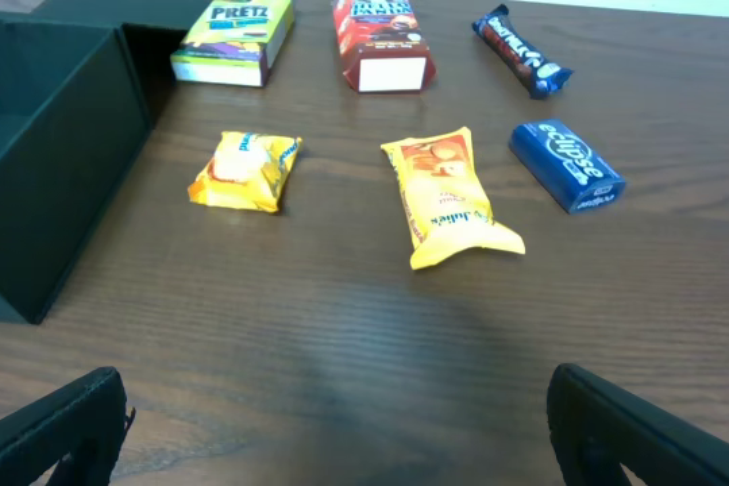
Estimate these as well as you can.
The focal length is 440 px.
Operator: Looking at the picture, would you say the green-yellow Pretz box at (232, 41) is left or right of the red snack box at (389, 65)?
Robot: Left.
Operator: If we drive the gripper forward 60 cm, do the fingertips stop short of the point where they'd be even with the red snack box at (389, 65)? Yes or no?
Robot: No.
